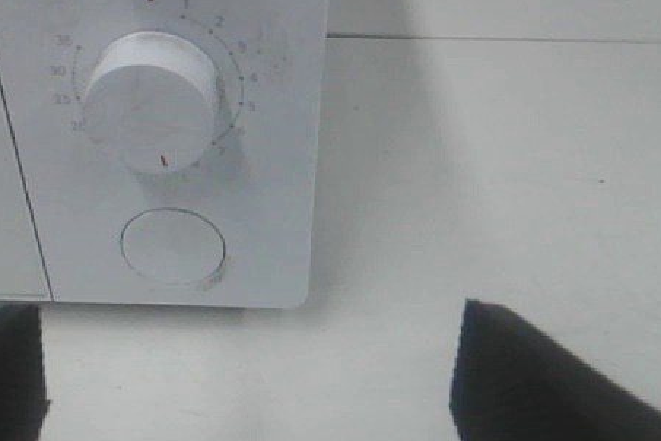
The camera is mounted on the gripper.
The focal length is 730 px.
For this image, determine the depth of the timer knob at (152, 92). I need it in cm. Somewhere near 19.3cm.
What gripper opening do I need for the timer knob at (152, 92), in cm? I'd estimate 3.6cm.
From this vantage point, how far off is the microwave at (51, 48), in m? Estimated at 0.206m.
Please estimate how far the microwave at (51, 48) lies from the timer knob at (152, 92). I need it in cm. Looks like 3.6cm.
